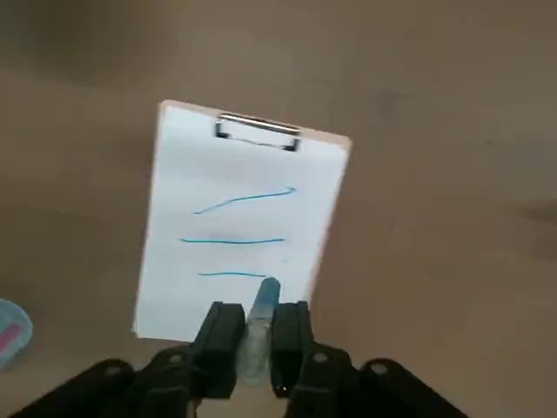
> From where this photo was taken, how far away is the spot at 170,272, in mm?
Around 423 mm.
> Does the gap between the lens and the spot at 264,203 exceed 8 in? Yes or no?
yes
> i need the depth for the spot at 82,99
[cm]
Close to 35.6 cm.
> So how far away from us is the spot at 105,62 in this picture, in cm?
Close to 34.8 cm.
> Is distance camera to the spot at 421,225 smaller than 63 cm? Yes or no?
yes
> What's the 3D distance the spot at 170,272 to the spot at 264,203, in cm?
Straight line: 14.8 cm.
